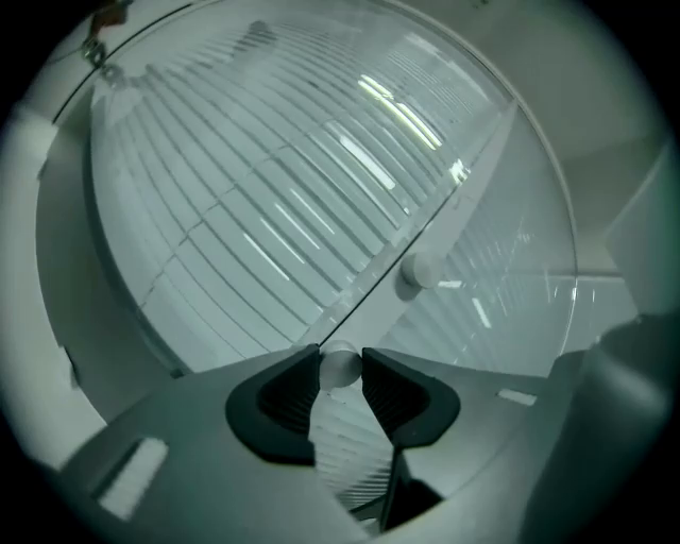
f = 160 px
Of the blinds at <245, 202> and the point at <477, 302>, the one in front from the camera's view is the blinds at <245, 202>.
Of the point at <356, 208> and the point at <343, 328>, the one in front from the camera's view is the point at <343, 328>.
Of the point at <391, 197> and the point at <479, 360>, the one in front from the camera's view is the point at <391, 197>.
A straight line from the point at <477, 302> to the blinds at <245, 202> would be 293 millimetres long.
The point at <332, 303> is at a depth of 146 millimetres.
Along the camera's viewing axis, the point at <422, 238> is 128 millimetres out.
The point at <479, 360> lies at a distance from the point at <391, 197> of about 273 millimetres.
